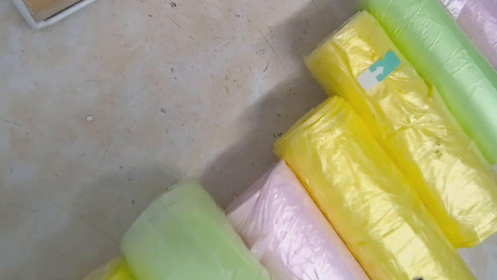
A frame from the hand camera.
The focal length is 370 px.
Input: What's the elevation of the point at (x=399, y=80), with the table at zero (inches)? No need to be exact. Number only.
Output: 2
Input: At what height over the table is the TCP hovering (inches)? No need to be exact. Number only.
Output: 5
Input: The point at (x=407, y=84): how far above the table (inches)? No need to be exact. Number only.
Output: 2
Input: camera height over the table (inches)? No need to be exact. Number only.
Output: 9
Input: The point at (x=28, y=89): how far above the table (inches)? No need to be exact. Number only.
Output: 0
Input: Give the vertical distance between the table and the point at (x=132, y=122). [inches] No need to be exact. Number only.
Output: 0
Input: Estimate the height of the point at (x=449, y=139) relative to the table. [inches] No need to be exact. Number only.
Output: 2
